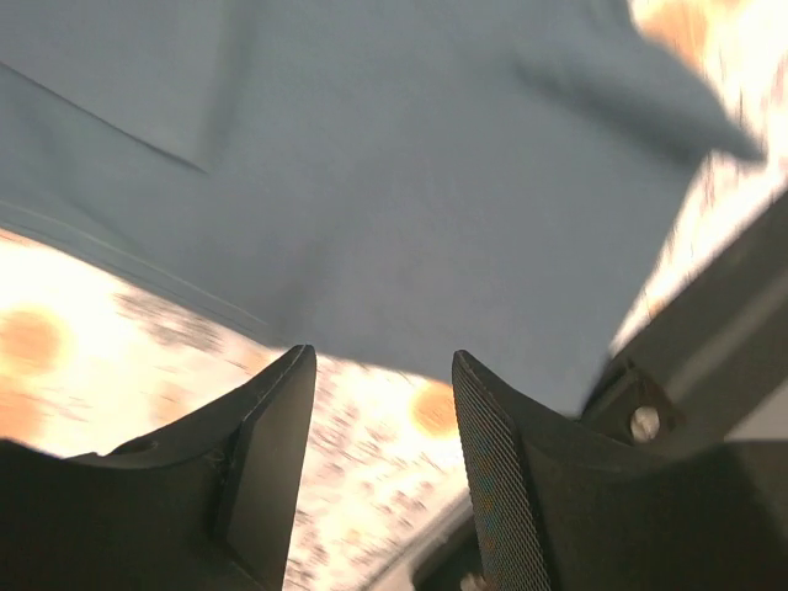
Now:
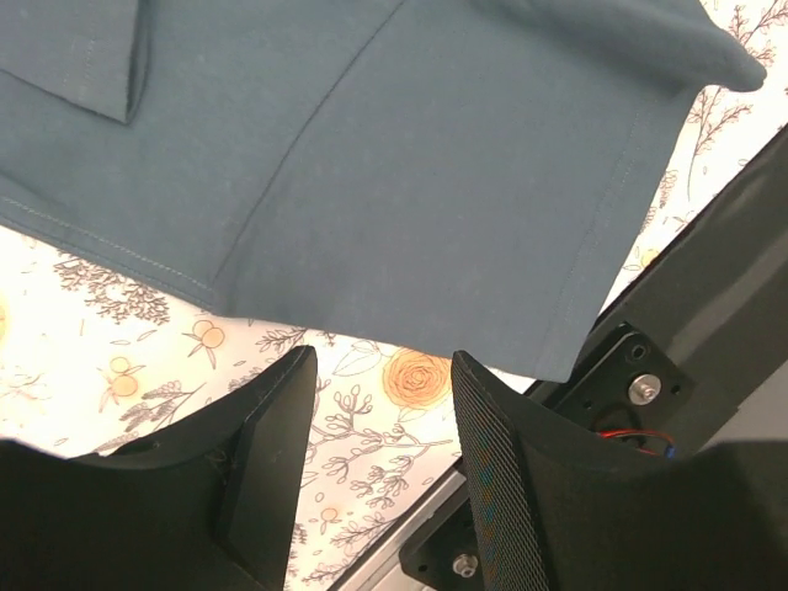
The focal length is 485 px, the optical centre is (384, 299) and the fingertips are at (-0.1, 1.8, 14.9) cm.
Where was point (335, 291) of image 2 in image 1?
[377, 327]
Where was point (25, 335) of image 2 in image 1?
[84, 359]
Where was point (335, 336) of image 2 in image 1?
[373, 369]
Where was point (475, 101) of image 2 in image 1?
[516, 161]
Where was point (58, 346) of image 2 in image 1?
[109, 370]
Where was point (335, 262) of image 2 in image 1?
[380, 302]
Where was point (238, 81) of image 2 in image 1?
[308, 133]
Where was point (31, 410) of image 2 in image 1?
[71, 429]
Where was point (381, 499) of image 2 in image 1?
[400, 523]
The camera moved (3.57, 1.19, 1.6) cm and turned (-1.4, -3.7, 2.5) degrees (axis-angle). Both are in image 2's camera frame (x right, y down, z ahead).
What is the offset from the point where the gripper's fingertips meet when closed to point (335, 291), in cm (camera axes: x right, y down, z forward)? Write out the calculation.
In image 1: (377, 327)
Lens distortion: small
Corrected for the turn = (377, 327) rotated by (1.4, 3.7, -2.5) degrees = (409, 315)
Disparity in x = 409 - 335 = 74 px
Pixels from centre = 409 - 384 = 25 px
Depth = (focal length * move right - pixels from centre * move ahead) / disparity = (485 * 3.57 - 25 * 1.6) / 74 = (1731.45 - 40) / 74 = 1691.45 / 74 = 22.9 cm
Right of the camera = (x - centre x) * depth / focal length = (335 - 384) * 22.9 / 485 = -2.3 cm
Down from the camera = (y - centre y) * depth / focal length = (291 - 299) * 22.9 / 485 = -0.4 cm
From the fingertips = (right, down, depth) - fingertips = (-2.3, -0.4, 22.9) - (-0.1, 1.8, 14.9) = (-2.2, -2.2, 8.0) cm
If I closed now, would that point be between the fingertips? no
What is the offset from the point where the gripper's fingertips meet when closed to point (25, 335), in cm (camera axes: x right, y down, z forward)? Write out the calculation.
In image 1: (84, 359)
Lens distortion: small
Corrected for the turn = (84, 359) rotated by (1.4, 3.7, -2.5) degrees = (129, 357)
Disparity in x = 129 - 25 = 104 px
Pixels from centre = 129 - 384 = -255 px
Depth = (focal length * move right - pixels from centre * move ahead) / disparity = (485 * 3.57 - (-255) * 1.6) / 104 = (1731.45 - (-408)) / 104 = 2139.45 / 104 = 20.6 cm
Right of the camera ~ -15.5 cm
Down from the camera ~ 1.5 cm
From the fingertips = (right, down, depth) - fingertips = (-15.5, 1.5, 20.6) - (-0.1, 1.8, 14.9) = (-15.4, -0.3, 5.7) cm
If I closed now, would that point be between the fingertips? no
